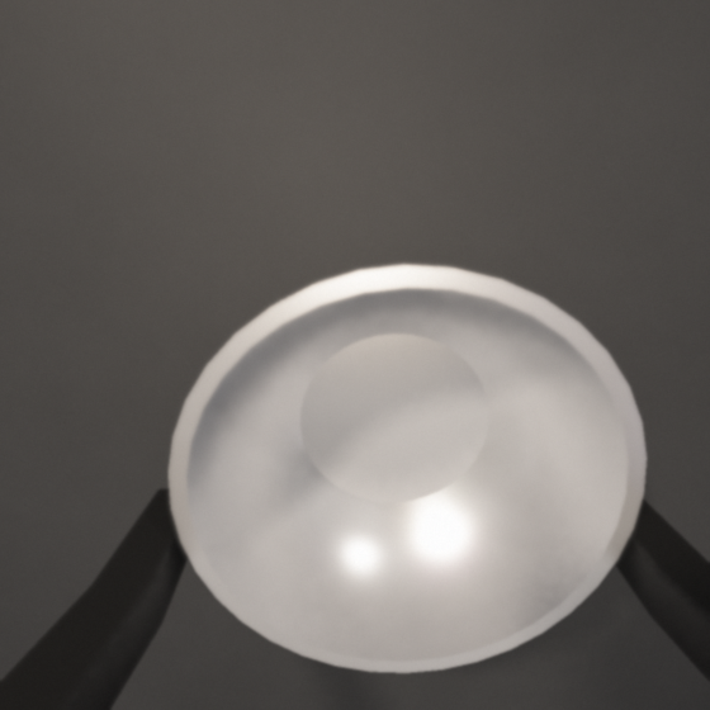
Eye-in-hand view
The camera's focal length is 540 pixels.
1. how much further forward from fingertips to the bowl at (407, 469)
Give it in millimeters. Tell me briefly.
About 10 mm, forward only.
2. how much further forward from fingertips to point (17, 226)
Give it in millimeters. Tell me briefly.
About 14 mm, forward only.
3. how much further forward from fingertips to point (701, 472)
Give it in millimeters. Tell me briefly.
About 13 mm, forward only.
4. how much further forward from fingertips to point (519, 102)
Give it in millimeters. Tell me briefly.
About 11 mm, forward only.
